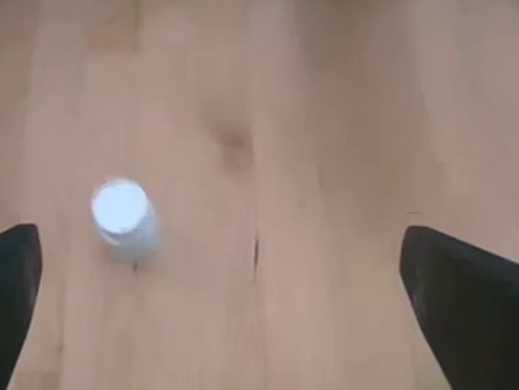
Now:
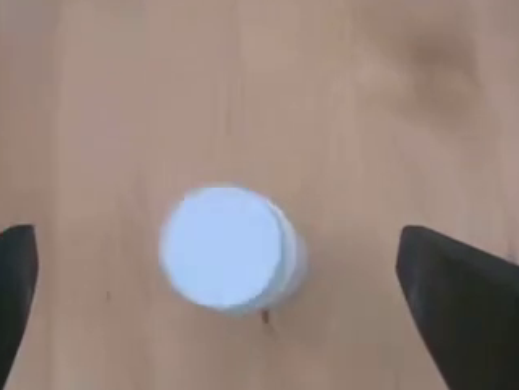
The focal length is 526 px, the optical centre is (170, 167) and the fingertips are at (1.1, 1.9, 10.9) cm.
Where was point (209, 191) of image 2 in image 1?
[120, 180]
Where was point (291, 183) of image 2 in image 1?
[157, 192]
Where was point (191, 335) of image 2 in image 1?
[92, 276]
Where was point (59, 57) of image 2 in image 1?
[26, 113]
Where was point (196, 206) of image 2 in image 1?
[113, 191]
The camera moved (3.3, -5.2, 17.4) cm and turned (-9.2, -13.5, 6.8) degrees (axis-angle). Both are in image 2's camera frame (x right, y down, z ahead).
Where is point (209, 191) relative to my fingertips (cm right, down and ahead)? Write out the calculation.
Match in image 1: (120, 180)
Lens distortion: small
With the camera's turn undone = (120, 180) rotated by (9.2, 13.5, -6.8) degrees = (241, 93)
Disparity in y = 93 − 191 = -98 px
Pixels from centre = 93 − 167 = -74 px
Depth = (focal length × move down − pixels from centre × move ahead) / disparity = (526 × (-5.2) − (-74) × 17.4) / (-98) = (-2735.2 − (-1287.6)) / (-98) = -1447.6 / (-98) = 14.8 cm
Right of the camera = (x − centre x) × depth / focal length = (209 − 170) × 14.8 / 526 = 1.1 cm
Down from the camera = (y − centre y) × depth / focal length = (191 − 167) × 14.8 / 526 = 0.7 cm
From the fingertips = (right, down, depth) − fingertips = (1.1, 0.7, 14.8) − (1.1, 1.9, 10.9) = (0.0, -1.2, 3.9) cm
Between the fingers? no
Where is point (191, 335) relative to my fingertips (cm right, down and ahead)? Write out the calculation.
Match in image 1: (92, 276)
Lens distortion: small
With the camera's turn undone = (92, 276) rotated by (9.2, 13.5, -6.8) degrees = (225, 190)
Disparity in y = 190 − 335 = -145 px
Pixels from centre = 190 − 167 = 23 px
Depth = (focal length × move down − pixels from centre × move ahead) / disparity = (526 × (-5.2) − 23 × 17.4) / (-145) = (-2735.2 − 400.2) / (-145) = -3135.4 / (-145) = 21.6 cm
Right of the camera = (x − centre x) × depth / focal length = (191 − 170) × 21.6 / 526 = 0.9 cm
Down from the camera = (y − centre y) × depth / focal length = (335 − 167) × 21.6 / 526 = 6.9 cm
From the fingertips = (right, down, depth) − fingertips = (0.9, 6.9, 21.6) − (1.1, 1.9, 10.9) = (-0.2, 5.0, 10.7) cm
Between the fingers? no
